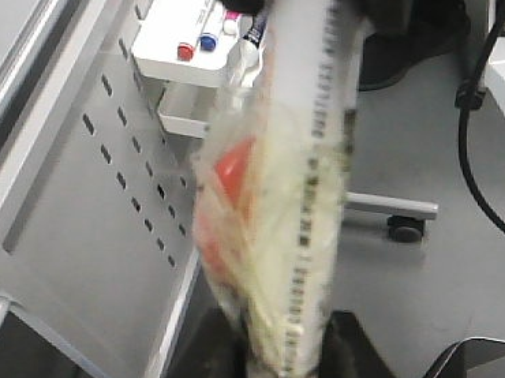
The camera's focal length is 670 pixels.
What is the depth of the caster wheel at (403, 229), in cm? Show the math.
Physical size ≈ 6.2 cm
Edge pixels: (388, 229), (423, 229)
Size in the image = 423 − 388 = 35 px
Depth = focal length × physical size / size in the image = 670 × 6.2 / 35 = 118.7 cm
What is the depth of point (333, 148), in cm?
9.4
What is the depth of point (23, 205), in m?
0.45
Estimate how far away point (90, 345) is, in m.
0.56
